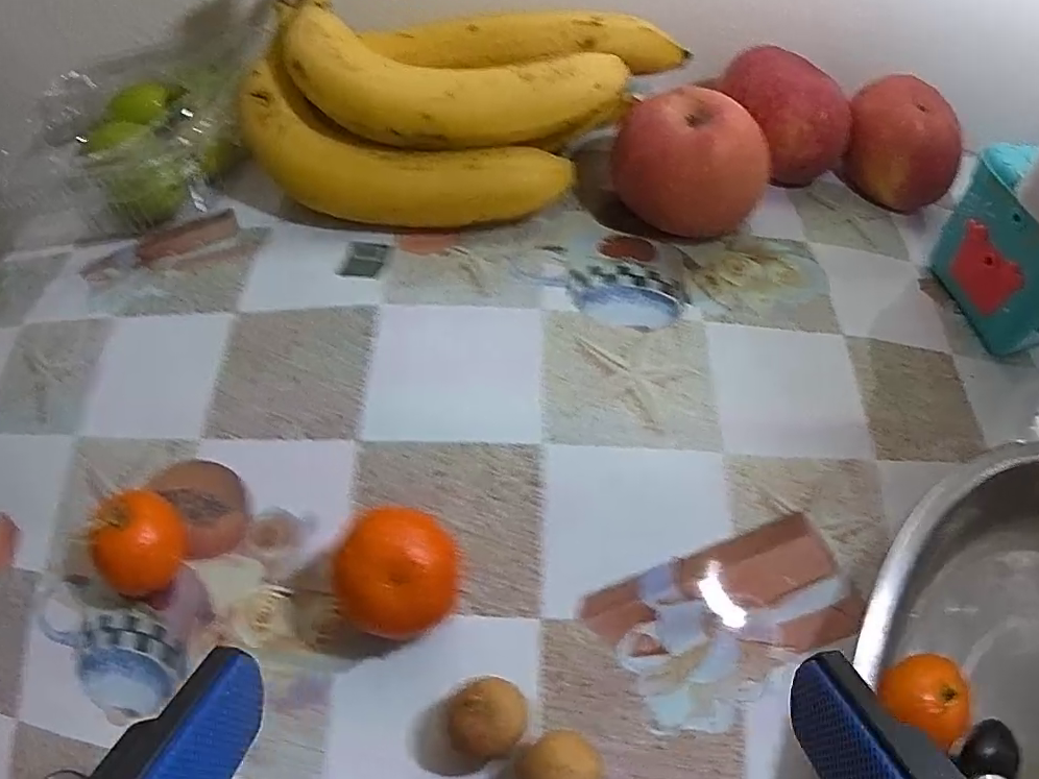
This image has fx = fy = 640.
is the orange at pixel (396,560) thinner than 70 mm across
yes
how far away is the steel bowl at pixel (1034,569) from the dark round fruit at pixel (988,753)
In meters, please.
around 0.095 m
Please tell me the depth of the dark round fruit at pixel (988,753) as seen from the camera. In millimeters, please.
around 158 mm
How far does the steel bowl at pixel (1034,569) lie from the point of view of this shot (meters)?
around 0.207 m
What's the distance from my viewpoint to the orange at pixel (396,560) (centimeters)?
around 17.8 cm
